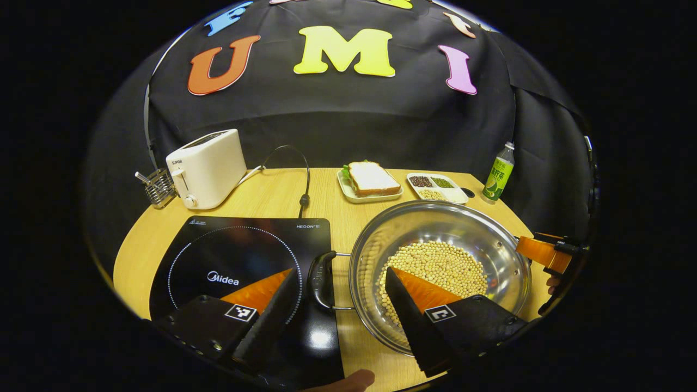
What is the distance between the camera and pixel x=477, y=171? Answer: around 58.9 centimetres
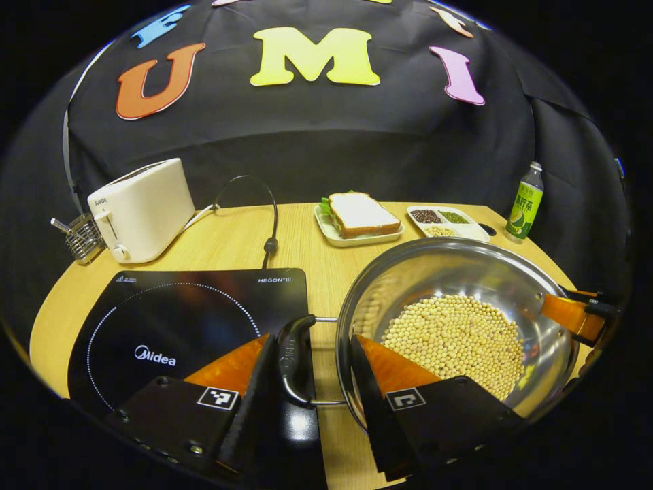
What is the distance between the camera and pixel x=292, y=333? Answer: around 13.2 centimetres
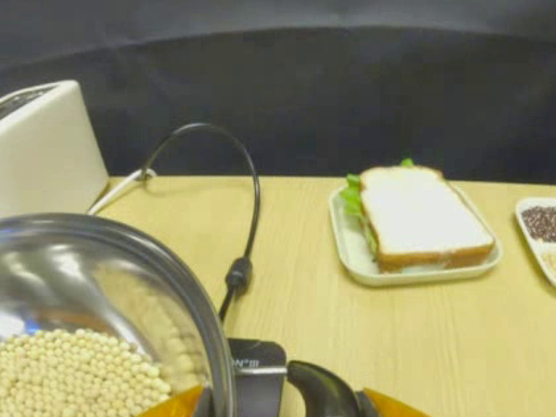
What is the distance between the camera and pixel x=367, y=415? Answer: around 11.3 centimetres
